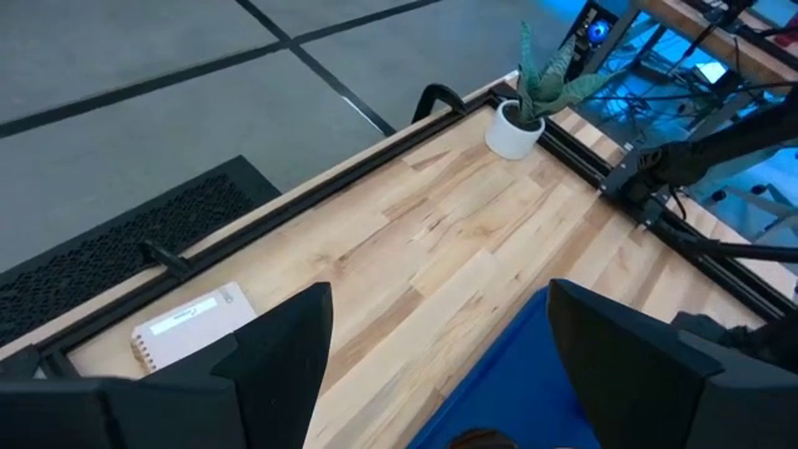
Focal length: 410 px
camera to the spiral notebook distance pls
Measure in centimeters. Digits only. 48
